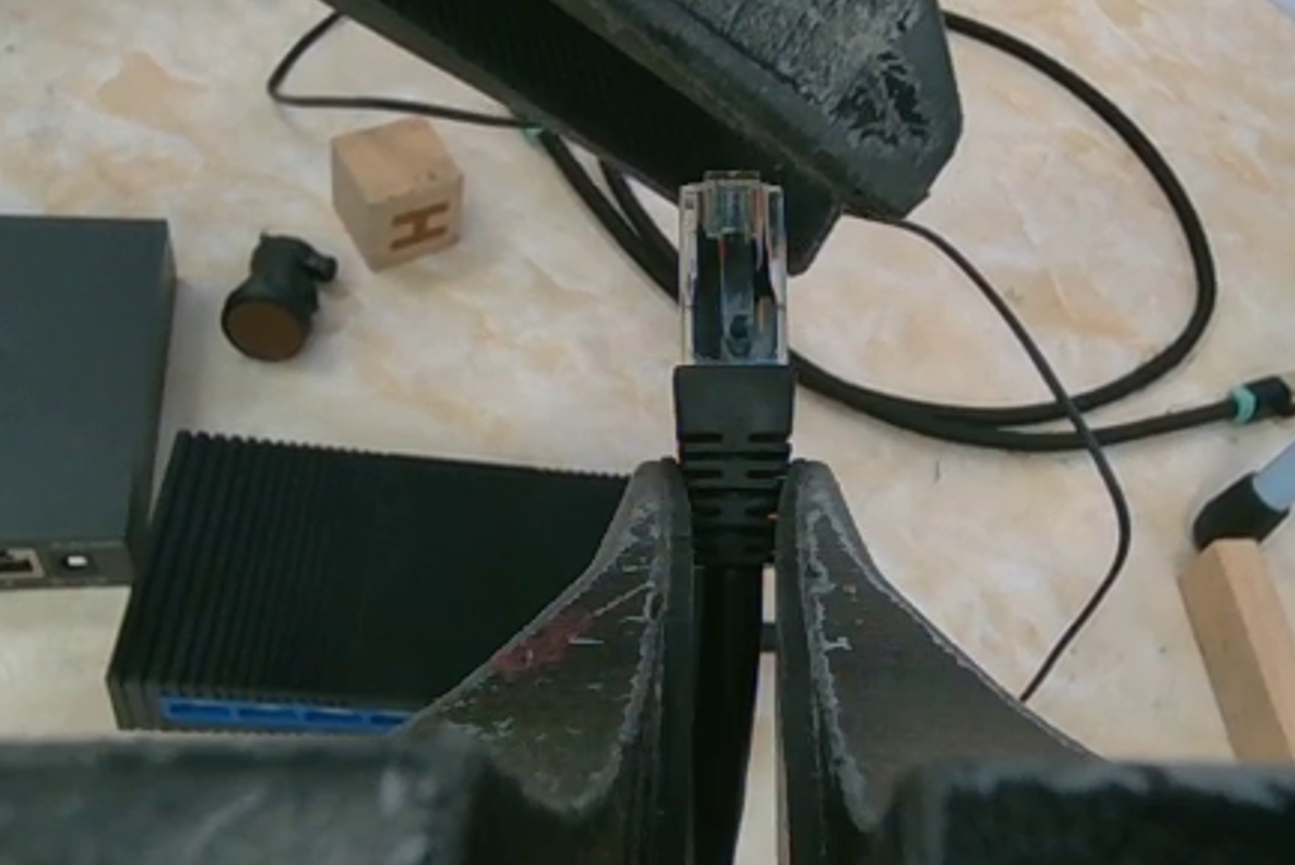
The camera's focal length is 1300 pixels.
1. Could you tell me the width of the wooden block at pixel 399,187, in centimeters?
Somewhere near 3.9 centimeters.
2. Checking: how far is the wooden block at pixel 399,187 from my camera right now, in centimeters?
The wooden block at pixel 399,187 sits about 37.5 centimeters away.
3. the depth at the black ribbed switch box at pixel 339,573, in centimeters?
The camera is 30.4 centimeters from the black ribbed switch box at pixel 339,573.
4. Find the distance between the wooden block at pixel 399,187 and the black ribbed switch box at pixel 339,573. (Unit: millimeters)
Approximately 121 millimeters.
